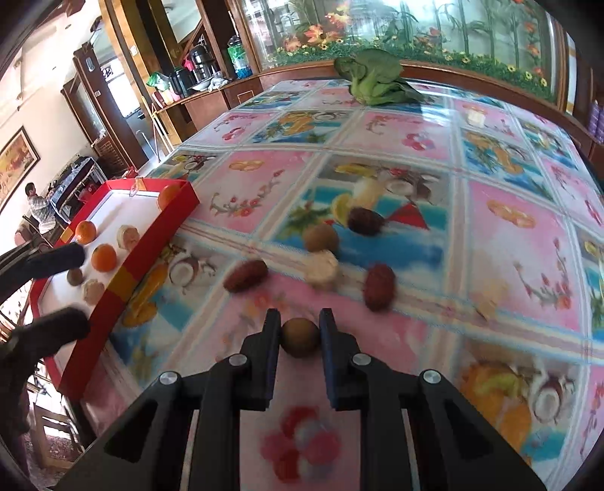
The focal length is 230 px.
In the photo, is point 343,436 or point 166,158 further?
point 166,158

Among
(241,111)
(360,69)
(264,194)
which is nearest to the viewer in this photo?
(264,194)

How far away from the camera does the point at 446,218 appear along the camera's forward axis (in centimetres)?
15.2

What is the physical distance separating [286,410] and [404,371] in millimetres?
65

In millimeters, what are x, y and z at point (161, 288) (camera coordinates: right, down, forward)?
(-118, 28, 173)

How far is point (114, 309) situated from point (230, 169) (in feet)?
0.676

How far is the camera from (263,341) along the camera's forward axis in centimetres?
9.2

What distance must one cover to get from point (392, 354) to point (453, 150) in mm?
232

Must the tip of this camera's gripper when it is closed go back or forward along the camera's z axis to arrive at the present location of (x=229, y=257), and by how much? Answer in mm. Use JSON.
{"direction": "forward", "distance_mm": 48}

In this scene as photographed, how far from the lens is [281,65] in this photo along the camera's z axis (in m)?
1.043

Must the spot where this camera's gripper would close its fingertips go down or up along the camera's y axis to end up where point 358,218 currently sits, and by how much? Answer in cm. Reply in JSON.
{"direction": "up", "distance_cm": 6.1}

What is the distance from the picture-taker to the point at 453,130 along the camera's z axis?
9.01 inches

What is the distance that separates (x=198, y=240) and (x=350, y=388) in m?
0.179

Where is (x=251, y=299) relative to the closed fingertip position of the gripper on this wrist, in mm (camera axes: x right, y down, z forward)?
(-33, -7, 20)

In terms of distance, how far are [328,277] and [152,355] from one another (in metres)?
0.139

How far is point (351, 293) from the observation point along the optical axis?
5.36 inches

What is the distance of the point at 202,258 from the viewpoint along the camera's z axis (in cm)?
18.2

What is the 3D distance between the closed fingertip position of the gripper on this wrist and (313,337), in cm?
2.1

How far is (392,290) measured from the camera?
119 mm

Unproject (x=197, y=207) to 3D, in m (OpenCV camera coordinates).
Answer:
(-0.110, -0.052, 0.233)

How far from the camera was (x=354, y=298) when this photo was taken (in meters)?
0.133

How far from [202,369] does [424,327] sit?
13.4cm

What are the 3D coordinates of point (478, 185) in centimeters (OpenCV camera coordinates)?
(16.8, -6.6, 16.4)

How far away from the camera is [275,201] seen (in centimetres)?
20.5

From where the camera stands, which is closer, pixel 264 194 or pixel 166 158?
pixel 264 194

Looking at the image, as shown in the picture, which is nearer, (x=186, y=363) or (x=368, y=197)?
(x=186, y=363)

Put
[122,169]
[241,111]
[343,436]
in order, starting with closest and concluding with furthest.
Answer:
[343,436] → [241,111] → [122,169]
